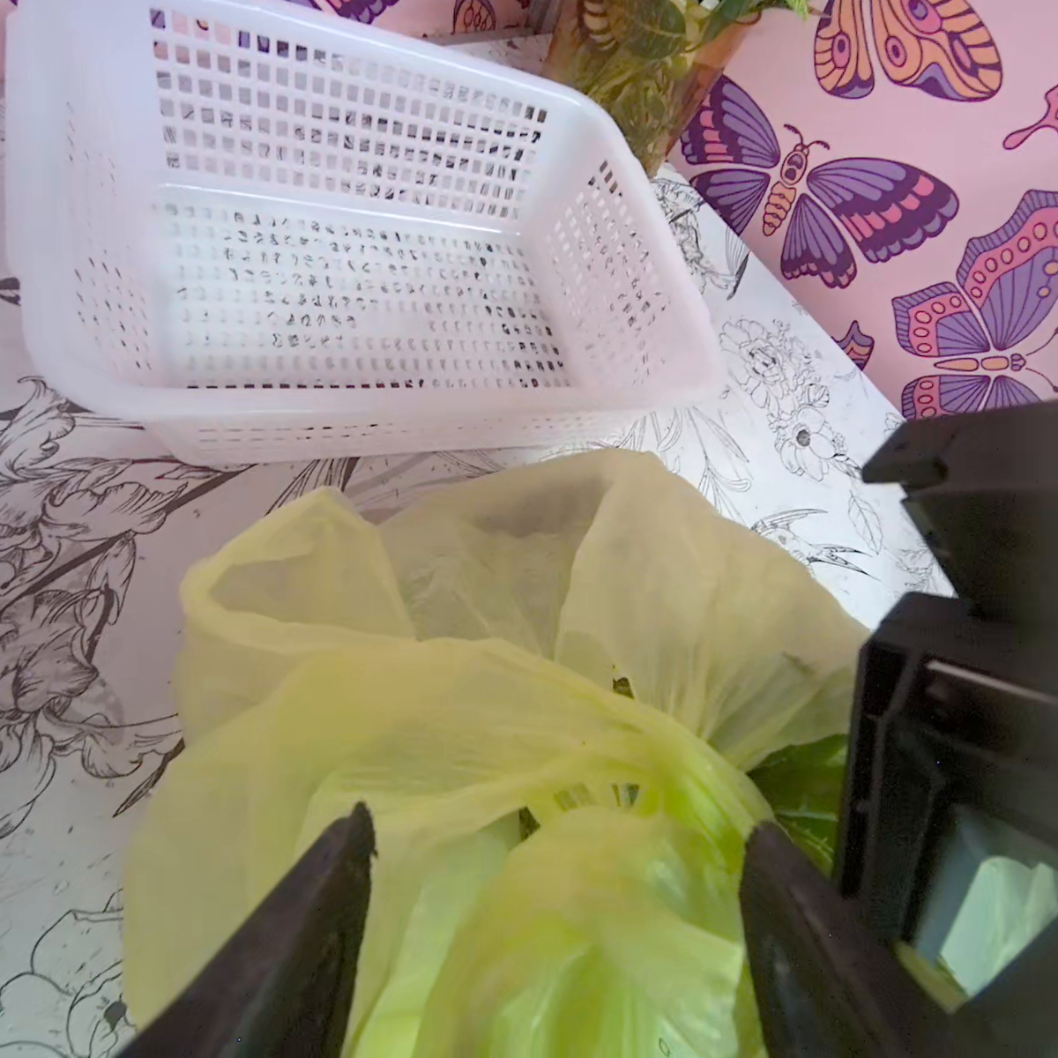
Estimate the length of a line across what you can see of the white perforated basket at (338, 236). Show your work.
Real span ≈ 35.1 cm
Opposite edges: (8, 232), (667, 232)
Span in the image = 667 - 8 = 659 px
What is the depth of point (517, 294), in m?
0.478
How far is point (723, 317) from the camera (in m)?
0.595
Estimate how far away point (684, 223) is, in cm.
64.0
